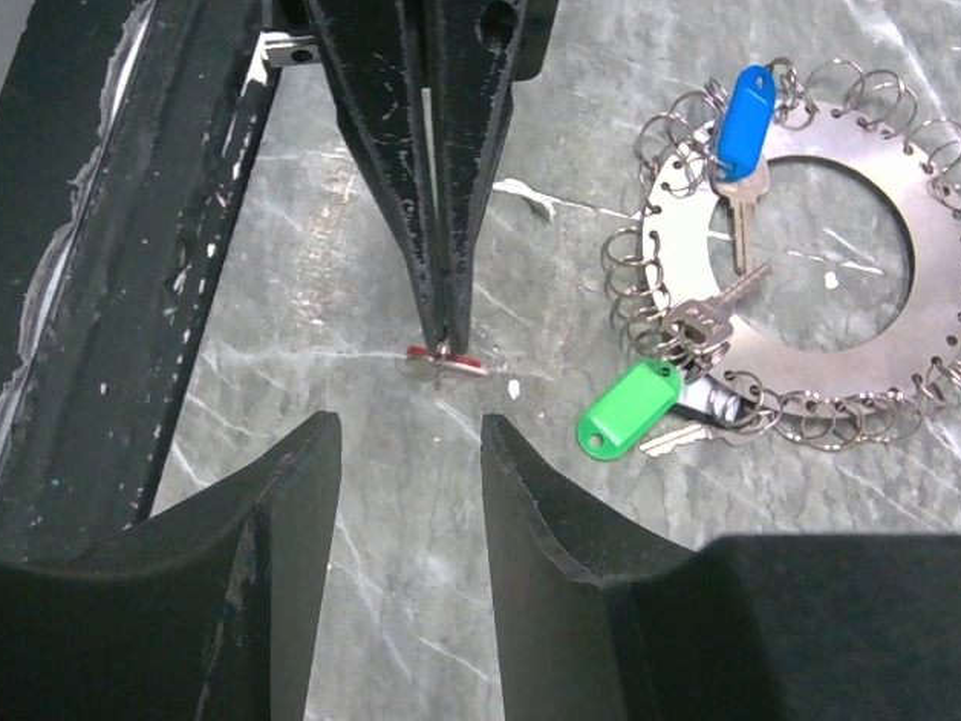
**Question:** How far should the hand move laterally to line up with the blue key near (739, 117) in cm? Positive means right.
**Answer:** +13.2

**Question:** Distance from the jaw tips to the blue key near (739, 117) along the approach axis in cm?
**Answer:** 16.7

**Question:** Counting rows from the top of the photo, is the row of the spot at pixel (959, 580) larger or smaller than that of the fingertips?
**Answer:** larger

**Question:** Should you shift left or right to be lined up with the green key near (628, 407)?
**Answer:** right

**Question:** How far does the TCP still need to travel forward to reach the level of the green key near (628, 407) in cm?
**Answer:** 7.3

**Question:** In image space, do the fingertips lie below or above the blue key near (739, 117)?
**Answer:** below

